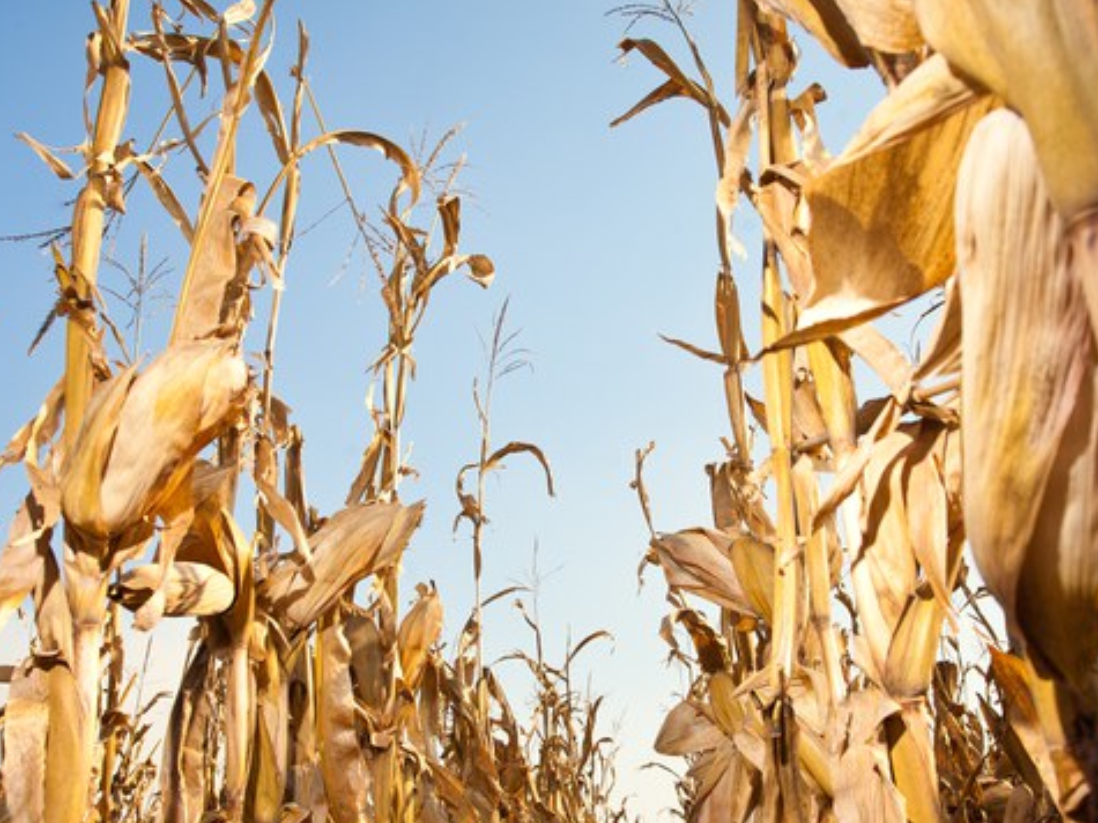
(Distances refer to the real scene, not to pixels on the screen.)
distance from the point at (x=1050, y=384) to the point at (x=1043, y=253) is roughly 5 centimetres
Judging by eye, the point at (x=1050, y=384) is 46 centimetres from the camera.
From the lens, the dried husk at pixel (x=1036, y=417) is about 46 centimetres away.
